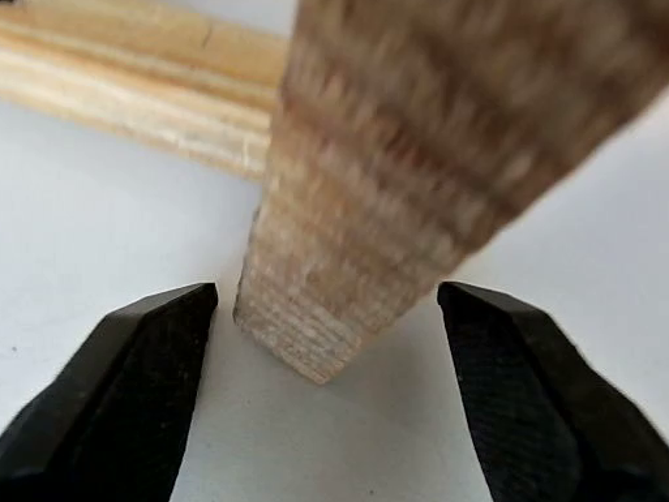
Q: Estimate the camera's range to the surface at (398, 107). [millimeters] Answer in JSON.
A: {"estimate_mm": 45}
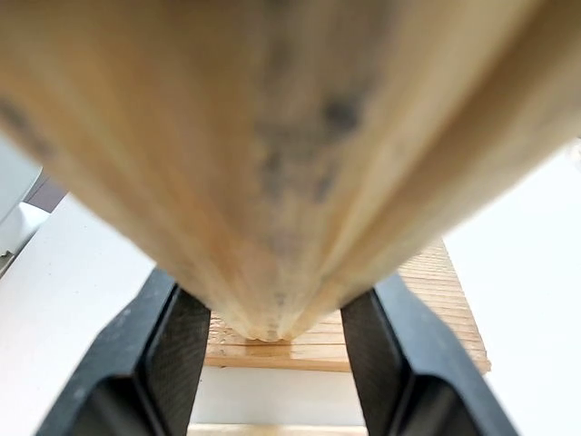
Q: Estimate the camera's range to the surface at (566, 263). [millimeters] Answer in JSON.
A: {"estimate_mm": 305}
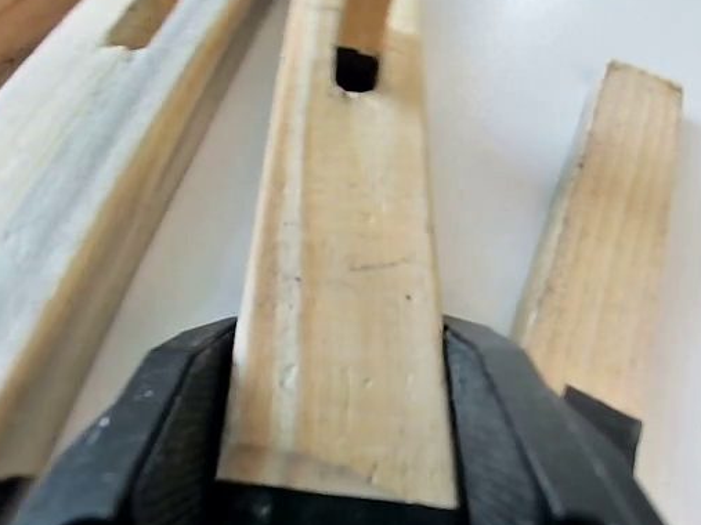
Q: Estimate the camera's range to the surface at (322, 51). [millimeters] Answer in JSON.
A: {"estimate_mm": 114}
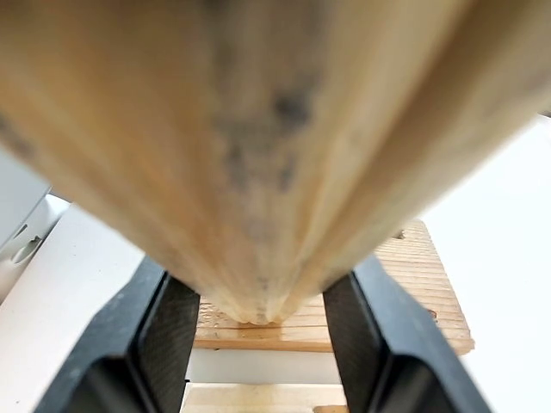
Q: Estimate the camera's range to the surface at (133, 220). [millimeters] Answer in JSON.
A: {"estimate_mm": 52}
